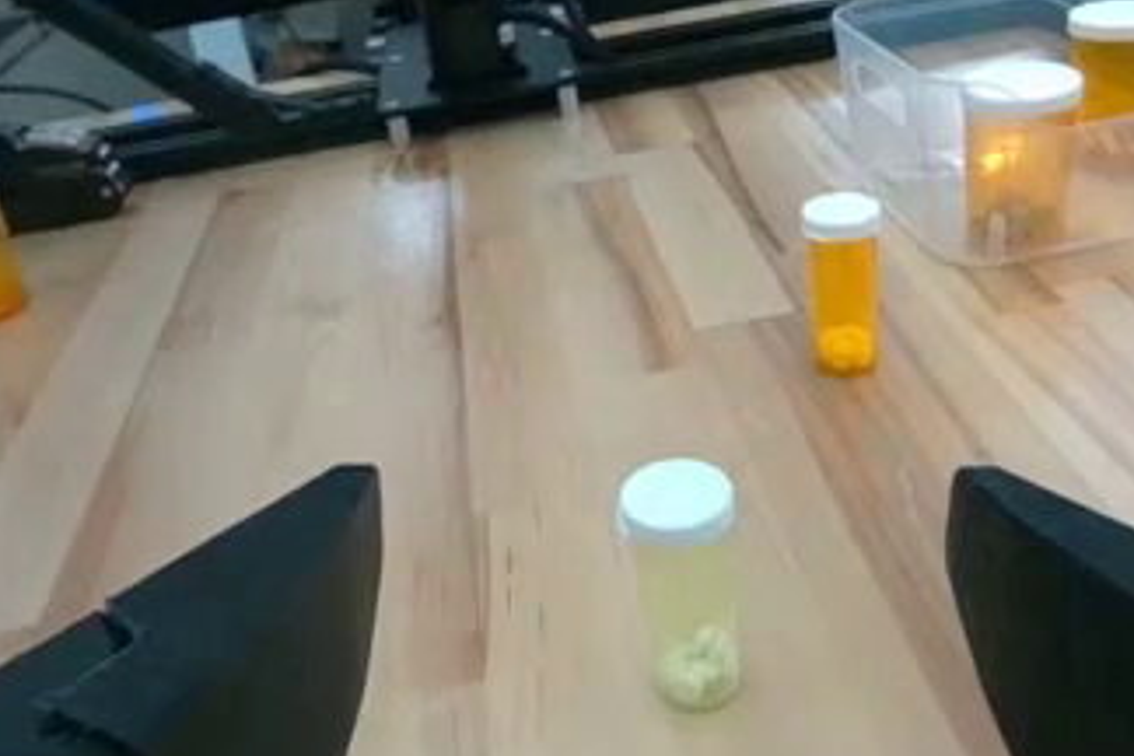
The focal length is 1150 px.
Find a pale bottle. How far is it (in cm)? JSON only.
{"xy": [680, 579], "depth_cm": 27.5}
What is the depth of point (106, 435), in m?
0.458
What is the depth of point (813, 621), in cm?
31.3
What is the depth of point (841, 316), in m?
0.407
